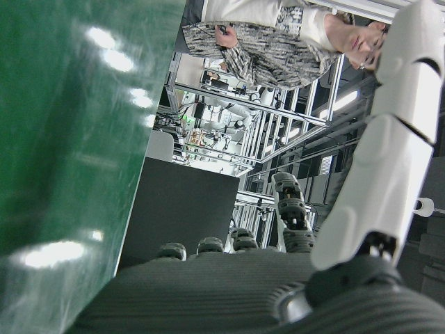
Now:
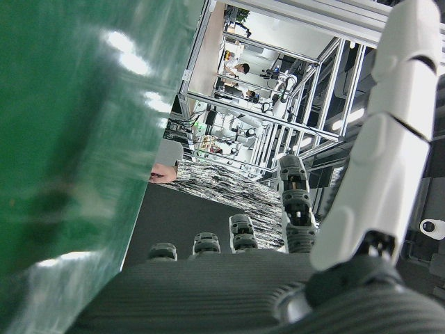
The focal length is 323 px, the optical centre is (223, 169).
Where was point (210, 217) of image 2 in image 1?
[207, 186]
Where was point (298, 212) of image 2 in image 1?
moved
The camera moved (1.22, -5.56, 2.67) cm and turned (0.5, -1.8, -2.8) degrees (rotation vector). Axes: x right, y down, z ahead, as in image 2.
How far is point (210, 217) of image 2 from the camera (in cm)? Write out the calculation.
Match in image 1: (207, 186)
Lens distortion: small
Without the rotation = (207, 186) rotated by (-0.5, 1.8, 2.8) degrees = (216, 188)
Disparity in y = 188 − 217 = -29 px
Pixels from centre = 188 − 169 = 19 px
Depth = (focal length × move down − pixels from centre × move ahead) / disparity = (323 × (-5.56) − 19 × 2.67) / (-29) = (-1795.88 − 50.73) / (-29) = -1846.61 / (-29) = 63.7 cm
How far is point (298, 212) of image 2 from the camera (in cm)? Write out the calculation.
Match in image 1: it moved, so can't triangulate
Estimated depth ≈ 20.5 cm
